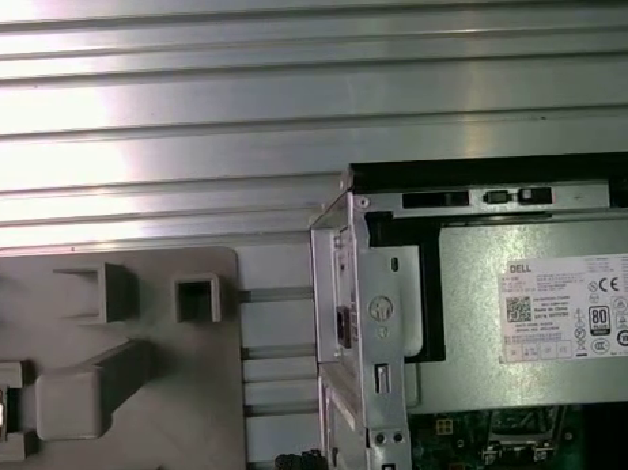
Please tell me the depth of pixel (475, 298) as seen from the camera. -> 22.5 centimeters.
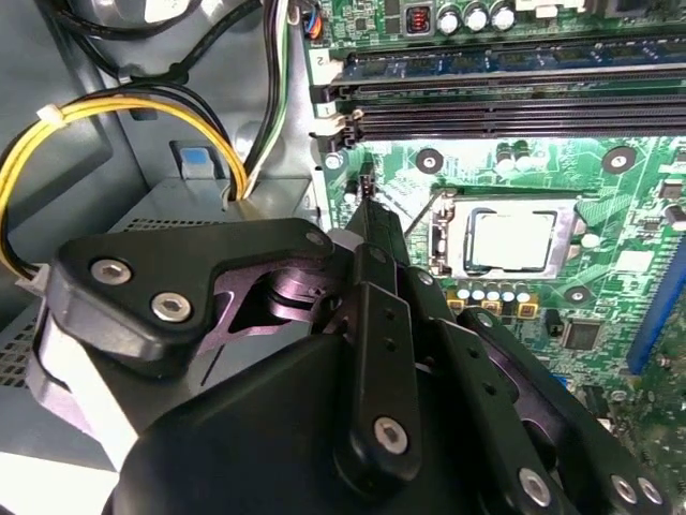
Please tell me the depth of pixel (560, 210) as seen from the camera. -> 18.4 centimeters.
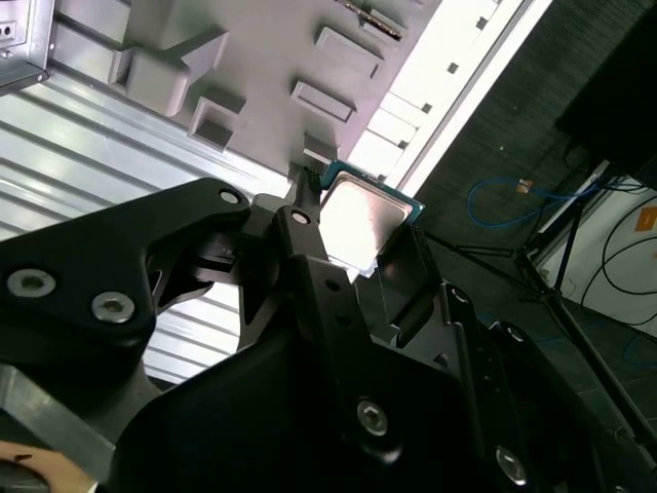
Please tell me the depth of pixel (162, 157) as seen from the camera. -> 40.2 centimeters.
